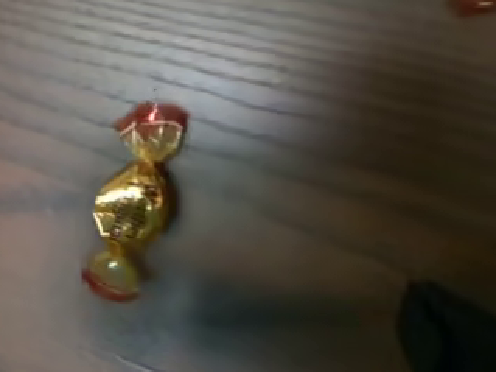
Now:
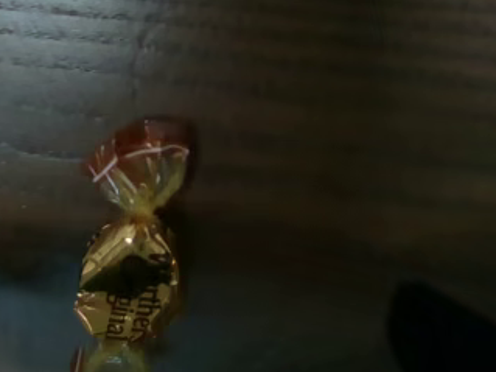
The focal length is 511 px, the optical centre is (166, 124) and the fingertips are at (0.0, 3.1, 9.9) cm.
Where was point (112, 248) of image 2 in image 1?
[122, 177]
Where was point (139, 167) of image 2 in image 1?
[148, 132]
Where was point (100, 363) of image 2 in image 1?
[103, 261]
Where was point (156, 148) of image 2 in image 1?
[159, 121]
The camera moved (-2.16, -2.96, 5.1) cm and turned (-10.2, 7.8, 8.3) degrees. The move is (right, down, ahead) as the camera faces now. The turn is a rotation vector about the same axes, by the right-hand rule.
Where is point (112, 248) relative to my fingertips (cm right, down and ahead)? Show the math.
Match in image 1: (122, 177)
Lens distortion: small
With the camera's turn undone = (122, 177) rotated by (10.2, -7.8, -8.3) degrees = (53, 97)
Parallax in y = 97 - 248 = -151 px
Pixels from centre = 97 - 124 = -27 px
Depth = (focal length * move down - pixels from centre * move ahead) / parallax = (511 * (-2.96) - (-27) * 5.1) / (-151) = (-1512.56 - (-137.7)) / (-151) = -1374.86 / (-151) = 9.1 cm
Right of the camera = (x - centre x) * depth / focal length = (112 - 166) * 9.1 / 511 = -1.0 cm
Down from the camera = (y - centre y) * depth / focal length = (248 - 124) * 9.1 / 511 = 2.2 cm
From the fingertips = (right, down, depth) - fingertips = (-1.0, 2.2, 9.1) - (0.0, 3.1, 9.9) = (-1.0, -0.9, -0.8) cm
Between the fingers? maybe
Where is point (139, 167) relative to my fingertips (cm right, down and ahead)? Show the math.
Match in image 1: (148, 132)
Lens distortion: small
With the camera's turn undone = (148, 132) rotated by (10.2, -7.8, -8.3) degrees = (72, 48)
Parallax in y = 48 - 167 = -119 px
Pixels from centre = 48 - 124 = -76 px
Depth = (focal length * move down - pixels from centre * move ahead) / parallax = (511 * (-2.96) - (-76) * 5.1) / (-119) = (-1512.56 - (-387.6)) / (-119) = -1124.96 / (-119) = 9.5 cm
Right of the camera = (x - centre x) * depth / focal length = (139 - 166) * 9.5 / 511 = -0.5 cm
Down from the camera = (y - centre y) * depth / focal length = (167 - 124) * 9.5 / 511 = 0.8 cm
From the fingertips = (right, down, depth) - fingertips = (-0.5, 0.8, 9.5) - (0.0, 3.1, 9.9) = (-0.5, -2.3, -0.4) cm
Between the fingers? no
